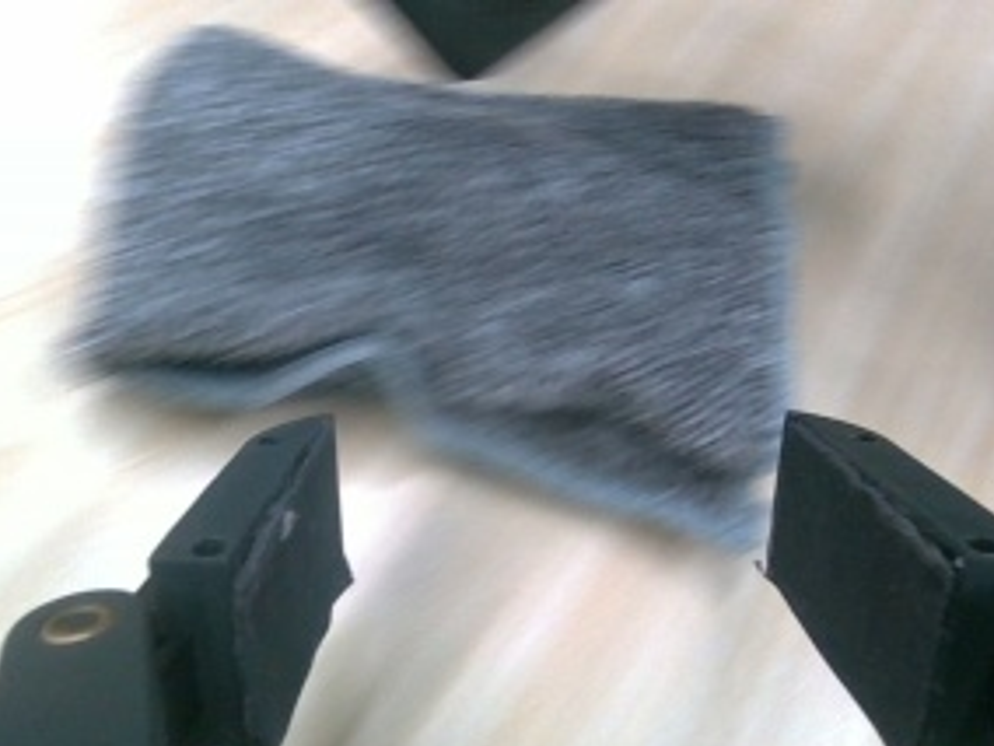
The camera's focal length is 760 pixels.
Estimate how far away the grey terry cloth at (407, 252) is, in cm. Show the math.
True size ~ 14.5 cm
Edge pixels: (109, 185), (785, 339)
Apparent size = sqrt((785 - 109)**2 + (339 - 185)**2) = 693 px
Depth = focal length * true size / apparent size = 760 * 14.5 / 693 = 15.9 cm
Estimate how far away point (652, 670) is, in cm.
15.0
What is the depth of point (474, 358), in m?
0.156
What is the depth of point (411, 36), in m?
0.139
